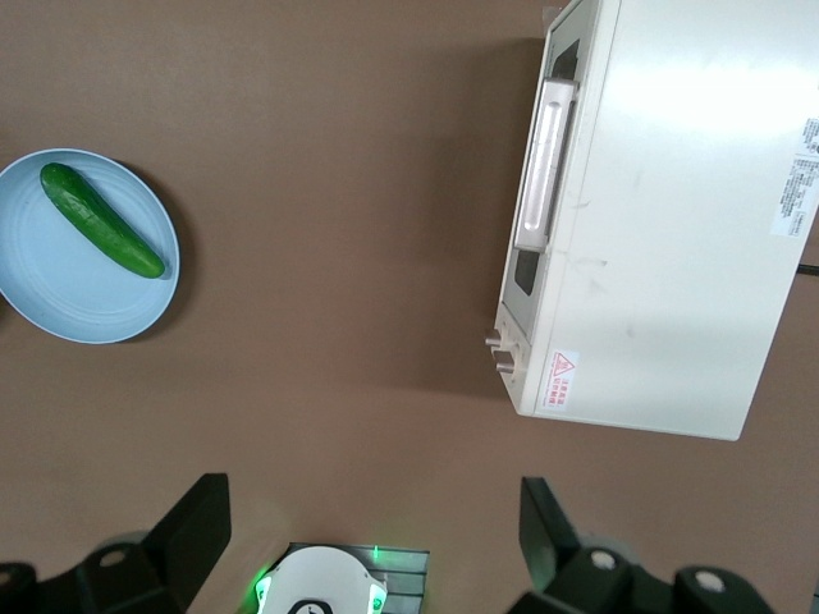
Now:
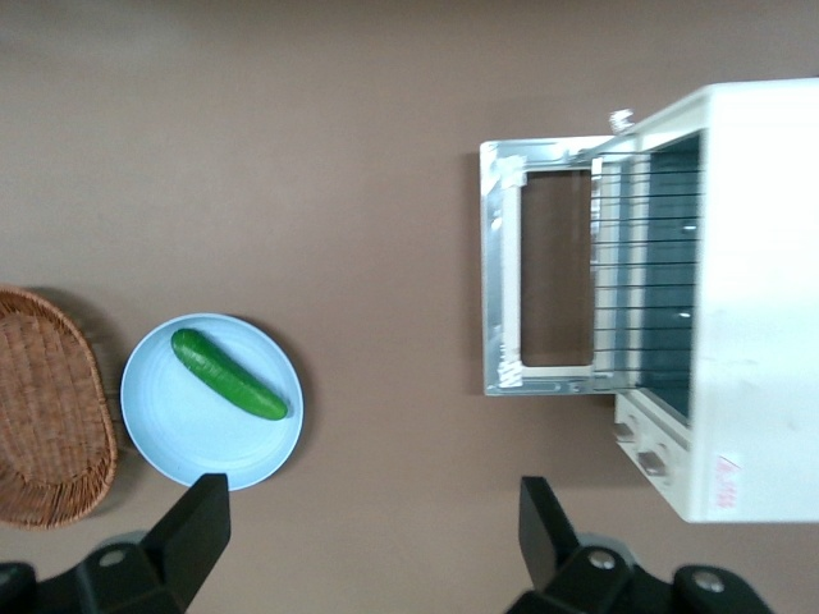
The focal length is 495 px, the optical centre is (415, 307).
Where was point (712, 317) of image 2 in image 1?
[573, 210]
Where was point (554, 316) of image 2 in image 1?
[452, 218]
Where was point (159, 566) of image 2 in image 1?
on the gripper
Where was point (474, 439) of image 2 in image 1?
[354, 330]
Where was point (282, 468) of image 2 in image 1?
[152, 330]
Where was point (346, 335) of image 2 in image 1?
[236, 202]
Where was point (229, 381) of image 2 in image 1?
[101, 227]
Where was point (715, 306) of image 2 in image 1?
[578, 199]
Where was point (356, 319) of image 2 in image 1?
[248, 186]
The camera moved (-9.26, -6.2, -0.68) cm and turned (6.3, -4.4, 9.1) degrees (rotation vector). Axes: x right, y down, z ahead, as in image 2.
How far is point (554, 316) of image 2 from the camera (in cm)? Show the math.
In image 1: (452, 218)
Lens distortion: small
Without the rotation = (452, 218) rotated by (-6.3, 4.4, -9.1) degrees = (479, 265)
Parallax in x = 479 - 554 = -75 px
Pixels from centre = 479 - 415 = 64 px
Depth = (focal length * move right - pixels from centre * move ahead) / parallax = (495 * (-9.26) - 64 * (-0.68)) / (-75) = (-4583.7 - (-43.52)) / (-75) = -4540.18 / (-75) = 60.5 cm
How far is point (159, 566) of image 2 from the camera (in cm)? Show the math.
In image 1: it moves with the camera, so can't triangulate
Estimated depth ≈ 10.2 cm
